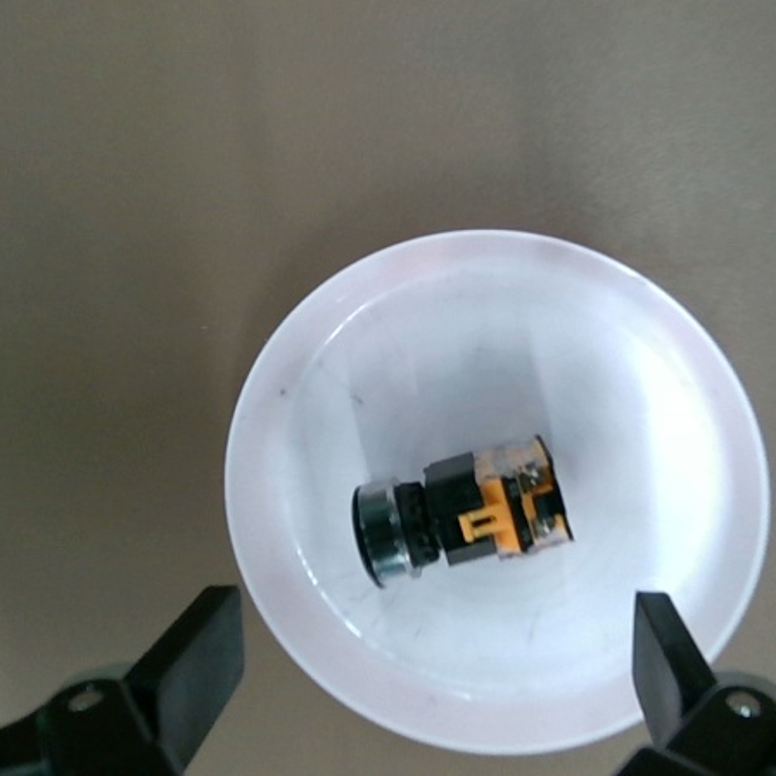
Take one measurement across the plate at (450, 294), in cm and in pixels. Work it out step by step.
Real size ≈ 18.5 cm
Edges: (293, 660), (697, 321)
Apparent size = √((697 − 293)² + (660 − 321)²) = 527 px
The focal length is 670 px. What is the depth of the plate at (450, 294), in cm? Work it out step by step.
Distance from the camera = focal length × real size ÷ apparent size = 670 × 18.5 ÷ 527 = 23.5 cm
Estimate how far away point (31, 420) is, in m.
0.259
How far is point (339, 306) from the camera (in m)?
0.229
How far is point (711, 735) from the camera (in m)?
0.098
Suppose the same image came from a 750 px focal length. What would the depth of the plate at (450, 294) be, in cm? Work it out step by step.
Distance from the camera = focal length × real size ÷ apparent size = 750 × 18.5 ÷ 527 = 26.3 cm
